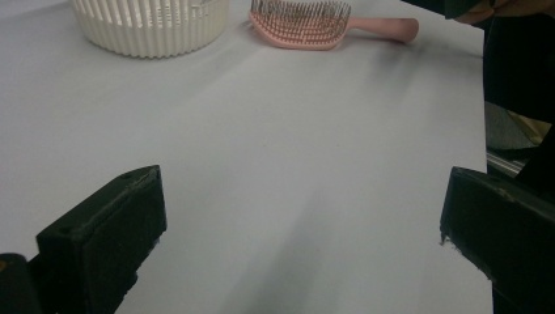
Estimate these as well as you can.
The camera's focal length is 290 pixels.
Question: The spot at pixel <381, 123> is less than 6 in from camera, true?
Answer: no

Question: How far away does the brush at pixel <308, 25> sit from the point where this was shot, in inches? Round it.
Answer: Roughly 13 in.

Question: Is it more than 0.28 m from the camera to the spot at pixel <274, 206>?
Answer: no

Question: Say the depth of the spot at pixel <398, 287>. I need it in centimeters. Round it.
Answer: I'd say 16 cm.

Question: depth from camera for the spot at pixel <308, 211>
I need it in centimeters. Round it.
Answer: Close to 19 cm.

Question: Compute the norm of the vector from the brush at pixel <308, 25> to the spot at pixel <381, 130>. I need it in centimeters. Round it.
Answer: Close to 17 cm.

